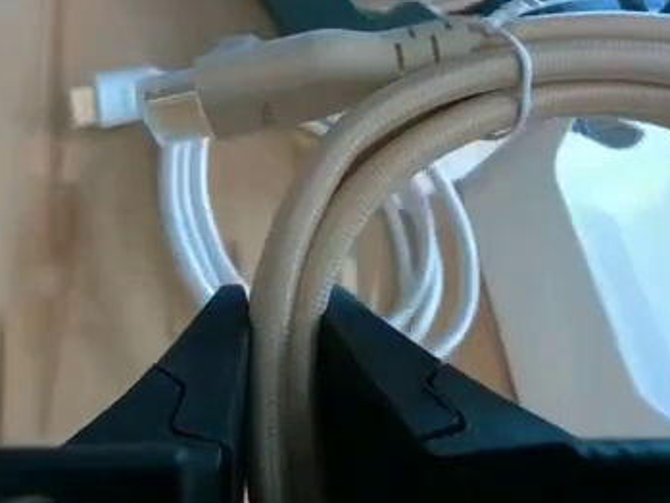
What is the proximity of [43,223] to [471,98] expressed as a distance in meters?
0.146

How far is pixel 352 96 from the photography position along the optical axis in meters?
0.108

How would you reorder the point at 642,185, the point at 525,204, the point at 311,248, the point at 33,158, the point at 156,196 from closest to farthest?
the point at 311,248 → the point at 33,158 → the point at 156,196 → the point at 525,204 → the point at 642,185

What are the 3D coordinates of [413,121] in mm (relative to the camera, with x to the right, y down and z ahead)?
(12, -21, 104)

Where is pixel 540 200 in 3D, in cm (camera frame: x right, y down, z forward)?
(9.5, -2.5, 31.4)

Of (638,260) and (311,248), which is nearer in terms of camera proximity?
(311,248)

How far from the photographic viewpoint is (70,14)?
0.235 meters

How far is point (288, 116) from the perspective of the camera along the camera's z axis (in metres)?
0.109

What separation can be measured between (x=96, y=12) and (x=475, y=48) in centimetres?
19.5

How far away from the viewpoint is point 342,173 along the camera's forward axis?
0.099m

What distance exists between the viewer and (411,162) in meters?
0.102

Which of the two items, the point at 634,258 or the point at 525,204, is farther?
the point at 634,258

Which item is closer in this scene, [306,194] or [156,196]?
[306,194]

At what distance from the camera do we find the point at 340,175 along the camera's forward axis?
3.90 inches

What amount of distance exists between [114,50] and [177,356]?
7.92 inches

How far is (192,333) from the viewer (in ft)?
0.285

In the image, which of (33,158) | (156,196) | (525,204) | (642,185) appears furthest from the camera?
(642,185)

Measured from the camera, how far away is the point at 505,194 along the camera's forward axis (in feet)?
1.082

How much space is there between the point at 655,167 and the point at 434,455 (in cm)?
37.9

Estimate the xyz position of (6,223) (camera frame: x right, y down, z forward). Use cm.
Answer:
(-10.3, -0.8, 18.4)

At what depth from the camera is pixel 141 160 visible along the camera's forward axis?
22.8 cm

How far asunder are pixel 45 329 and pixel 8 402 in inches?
0.94

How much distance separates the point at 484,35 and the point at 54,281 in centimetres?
14.5
